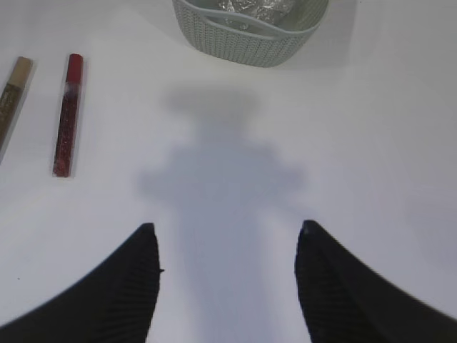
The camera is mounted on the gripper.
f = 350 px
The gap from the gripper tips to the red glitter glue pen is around 11.6 inches.
